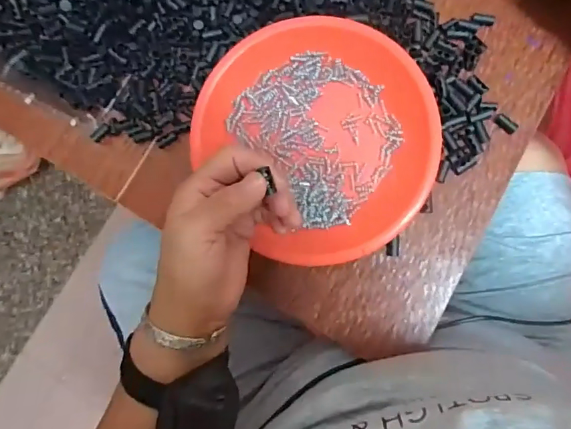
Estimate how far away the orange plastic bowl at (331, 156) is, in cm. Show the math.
Edges: (189, 140), (443, 140)
Physical size ≈ 20.6 cm
Size in the image = 443 - 189 = 254 px
Focal length ≈ 450 px
Depth = focal length × physical size / size in the image = 450 × 20.6 / 254 = 36.5 cm
